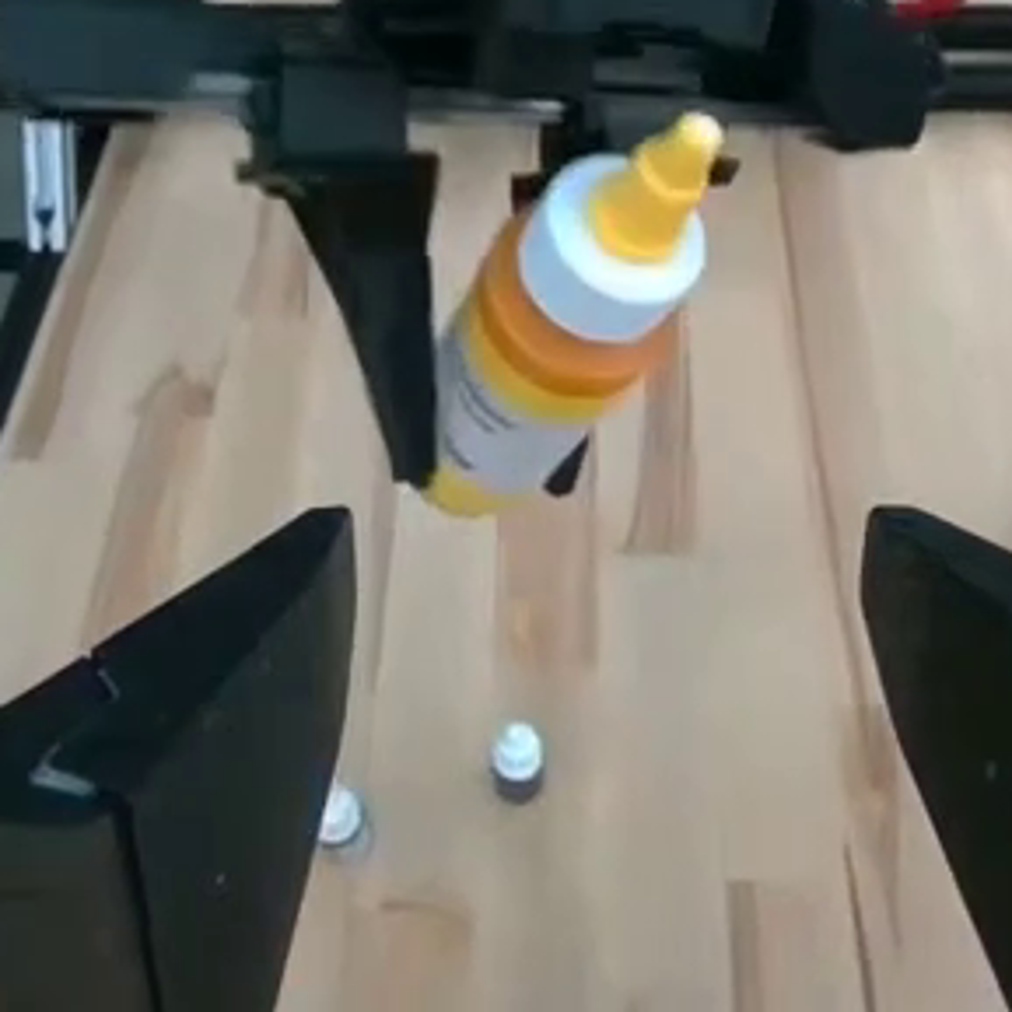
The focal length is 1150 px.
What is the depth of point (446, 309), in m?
0.56
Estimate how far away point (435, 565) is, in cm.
47.9
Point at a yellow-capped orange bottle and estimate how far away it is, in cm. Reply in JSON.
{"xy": [558, 330], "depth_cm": 17.9}
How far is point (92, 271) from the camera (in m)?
0.58
